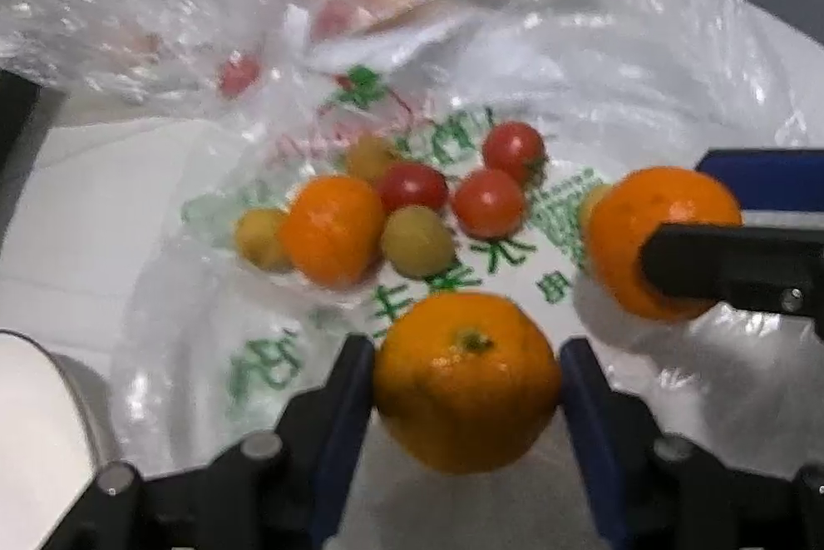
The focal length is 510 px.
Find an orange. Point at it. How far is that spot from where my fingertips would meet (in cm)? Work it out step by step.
Where the fingertips would meet: pixel (461, 356), depth: about 13.1 cm
Orange: pixel (464, 368), depth: about 10.3 cm
Ahead = object depth - fingertip depth = 10.3 - 13.1 = -2.8 cm
Right of the fingertips: about 0.1 cm
Down from the fingertips: about -0.5 cm
Distance = sqrt(ahead^2 + right^2 + down^2) = sqrt((-2.8)^2 + 0.1^2 + (-0.5)^2) = 2.8 cm
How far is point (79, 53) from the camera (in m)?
0.26
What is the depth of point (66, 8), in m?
0.25
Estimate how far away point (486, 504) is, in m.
0.13
